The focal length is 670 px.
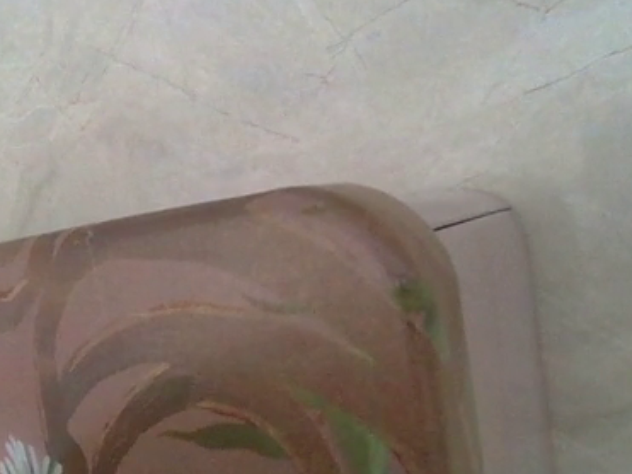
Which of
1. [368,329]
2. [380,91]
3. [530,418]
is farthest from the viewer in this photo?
[380,91]

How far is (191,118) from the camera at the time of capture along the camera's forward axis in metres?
0.172

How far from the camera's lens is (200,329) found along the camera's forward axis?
7.9 cm

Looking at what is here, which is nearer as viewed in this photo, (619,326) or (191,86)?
(619,326)

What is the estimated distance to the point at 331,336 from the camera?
74 millimetres

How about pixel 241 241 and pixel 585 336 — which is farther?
pixel 585 336

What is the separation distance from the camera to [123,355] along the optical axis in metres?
0.084

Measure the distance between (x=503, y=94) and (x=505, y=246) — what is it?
0.102ft

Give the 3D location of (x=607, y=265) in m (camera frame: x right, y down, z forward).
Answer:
(0.056, 0.006, 0.136)

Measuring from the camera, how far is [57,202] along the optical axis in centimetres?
19.4

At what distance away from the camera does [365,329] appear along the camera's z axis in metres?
0.073

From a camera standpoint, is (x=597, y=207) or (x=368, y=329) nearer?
(x=368, y=329)

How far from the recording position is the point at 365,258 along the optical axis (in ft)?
0.240

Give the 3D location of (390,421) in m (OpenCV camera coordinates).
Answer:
(0.008, 0.020, 0.072)

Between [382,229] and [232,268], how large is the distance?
18 mm

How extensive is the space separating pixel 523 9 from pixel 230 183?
0.246ft

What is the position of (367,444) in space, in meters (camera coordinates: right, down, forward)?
(0.006, 0.023, 0.073)

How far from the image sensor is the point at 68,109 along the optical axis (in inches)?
7.41

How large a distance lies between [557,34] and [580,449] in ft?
0.270

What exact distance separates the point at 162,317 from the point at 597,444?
0.100m

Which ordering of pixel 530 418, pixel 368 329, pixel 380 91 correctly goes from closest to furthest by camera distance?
pixel 368 329 < pixel 530 418 < pixel 380 91

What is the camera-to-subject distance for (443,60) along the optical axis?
145mm
